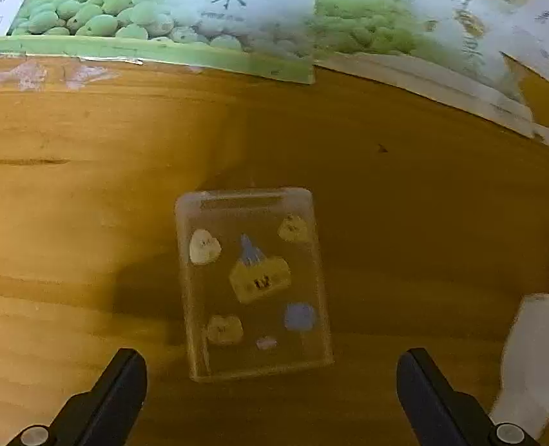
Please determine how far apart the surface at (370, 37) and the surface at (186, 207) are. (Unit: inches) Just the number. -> 5.6
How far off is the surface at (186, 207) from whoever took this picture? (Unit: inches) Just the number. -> 4.9
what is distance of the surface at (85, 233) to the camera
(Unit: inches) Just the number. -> 5.5
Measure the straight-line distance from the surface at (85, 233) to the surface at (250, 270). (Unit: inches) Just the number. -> 2.6
